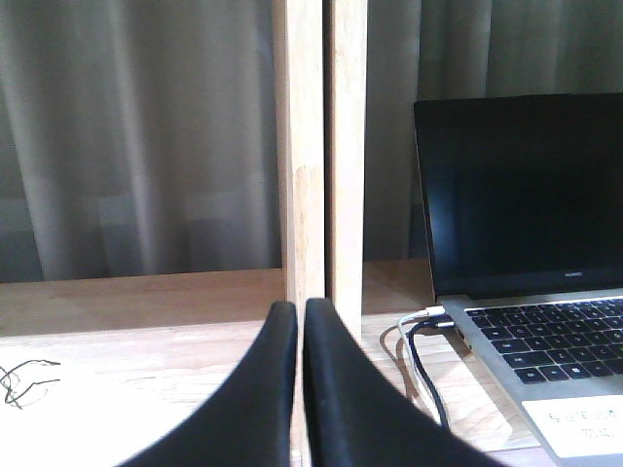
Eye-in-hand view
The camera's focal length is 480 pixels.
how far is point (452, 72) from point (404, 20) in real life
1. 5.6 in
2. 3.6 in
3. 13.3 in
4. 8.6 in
2.
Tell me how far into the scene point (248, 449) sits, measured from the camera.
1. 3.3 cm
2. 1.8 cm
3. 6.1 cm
3.
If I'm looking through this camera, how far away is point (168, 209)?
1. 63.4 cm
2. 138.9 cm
1.
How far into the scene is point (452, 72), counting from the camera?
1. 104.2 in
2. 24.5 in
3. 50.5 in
2.
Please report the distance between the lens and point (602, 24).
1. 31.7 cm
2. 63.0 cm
2.
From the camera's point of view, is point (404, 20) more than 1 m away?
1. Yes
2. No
2.
